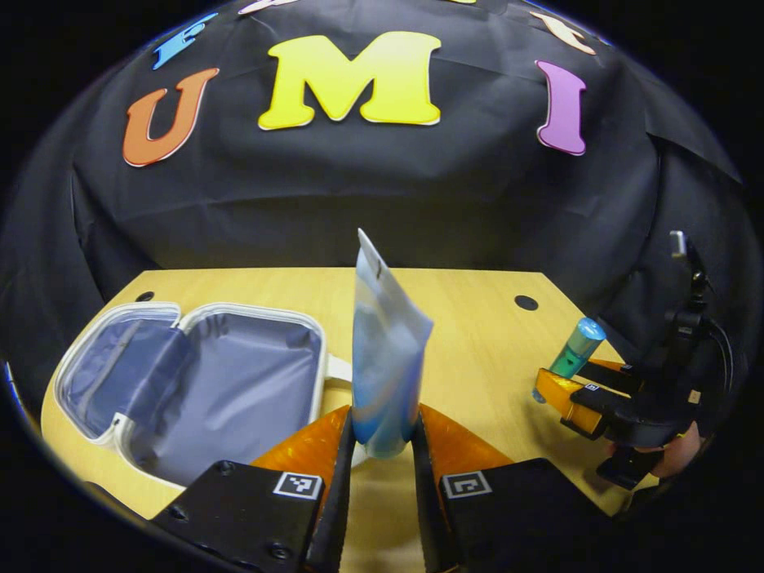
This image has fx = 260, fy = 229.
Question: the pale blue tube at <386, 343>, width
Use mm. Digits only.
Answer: 28

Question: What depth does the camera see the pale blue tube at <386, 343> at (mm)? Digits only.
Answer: 91

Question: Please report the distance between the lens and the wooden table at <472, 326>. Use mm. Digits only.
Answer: 423

